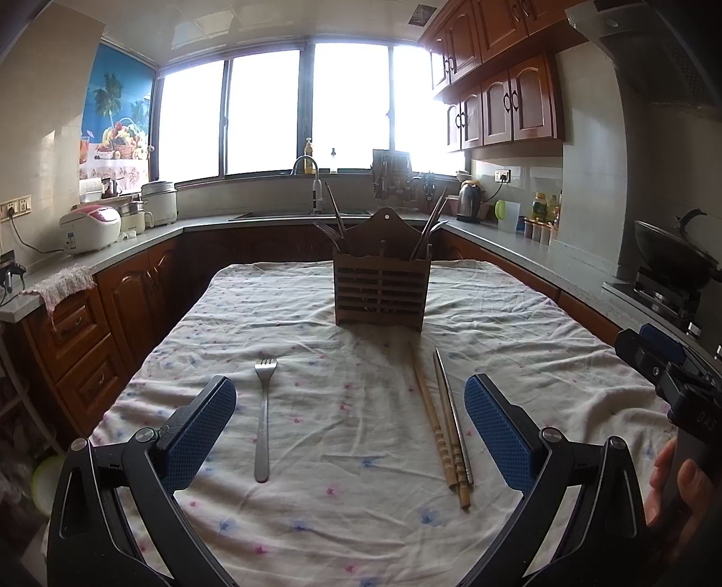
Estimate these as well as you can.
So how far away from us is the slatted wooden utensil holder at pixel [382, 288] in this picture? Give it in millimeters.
I'd estimate 421mm.
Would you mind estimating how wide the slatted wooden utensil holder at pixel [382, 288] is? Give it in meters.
Probably around 0.144m.
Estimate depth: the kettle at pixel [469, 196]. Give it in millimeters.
1418mm.
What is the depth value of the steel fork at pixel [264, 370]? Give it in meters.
It's 0.320m away.
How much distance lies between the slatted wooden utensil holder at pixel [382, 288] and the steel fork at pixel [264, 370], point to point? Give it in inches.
Close to 8.3in.
